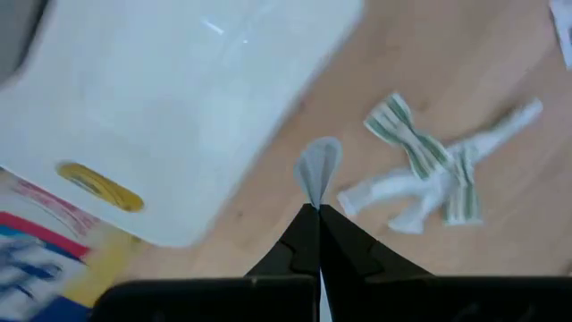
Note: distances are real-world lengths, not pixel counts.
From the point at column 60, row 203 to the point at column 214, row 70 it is 0.129 meters.
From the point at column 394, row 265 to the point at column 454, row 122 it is 0.216 meters.
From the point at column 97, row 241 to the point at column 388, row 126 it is 0.216 meters.
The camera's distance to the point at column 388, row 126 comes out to 0.234 meters.
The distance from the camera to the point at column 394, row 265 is 0.061 meters.
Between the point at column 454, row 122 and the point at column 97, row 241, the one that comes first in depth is the point at column 97, row 241.
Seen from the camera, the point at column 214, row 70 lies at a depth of 0.216 meters.
